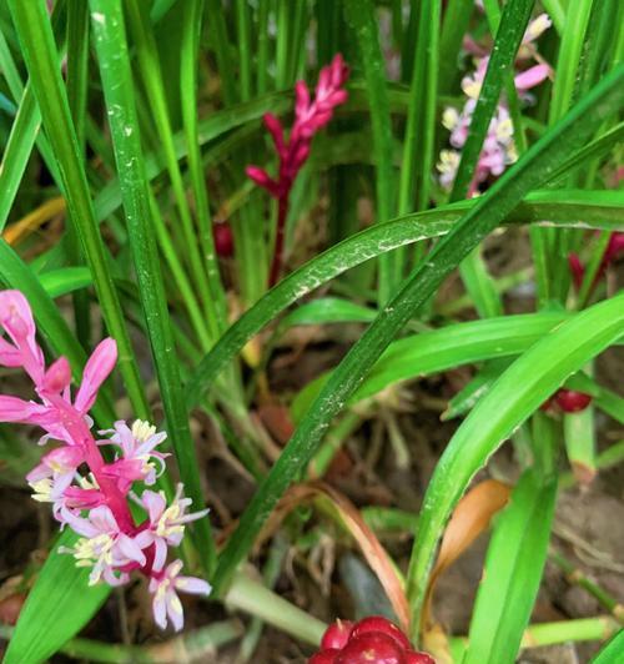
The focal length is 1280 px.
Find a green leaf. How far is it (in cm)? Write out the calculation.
Position in the image: (442, 352)
Edges: (295, 400), (564, 315)
Size in the image = √((564 − 295)² + (400 − 315)²) = 282 px
Physical size ≈ 6.3 cm
Depth = focal length × physical size ÷ size in the image = 1280 × 6.3 ÷ 282 = 28.6 cm
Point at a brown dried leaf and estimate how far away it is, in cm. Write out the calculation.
Position in the image: (466, 529)
Edges: (422, 624), (496, 479)
Size in the image = √((496 − 422)² + (624 − 479)²) = 163 px
Physical size ≈ 3.8 cm
Depth = focal length × physical size ÷ size in the image = 1280 × 3.8 ÷ 163 = 29.8 cm
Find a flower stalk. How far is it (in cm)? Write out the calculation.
Position in the image: (298, 144)
Edges: (268, 283), (338, 54)
Size in the image = √((338 − 268)² + (283 − 54)²) = 239 px
Physical size ≈ 5.7 cm
Depth = focal length × physical size ÷ size in the image = 1280 × 5.7 ÷ 239 = 30.5 cm
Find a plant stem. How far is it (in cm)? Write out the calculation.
Position in the image: (272, 609)
Edges: (230, 585), (321, 635)
Size in the image = √((321 − 230)² + (635 − 585)²) = 104 px
Physical size ≈ 2.5 cm
Depth = focal length × physical size ÷ size in the image = 1280 × 2.5 ÷ 104 = 30.8 cm
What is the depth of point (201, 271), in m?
0.318
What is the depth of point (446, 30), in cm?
31.1
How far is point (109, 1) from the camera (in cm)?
22.5
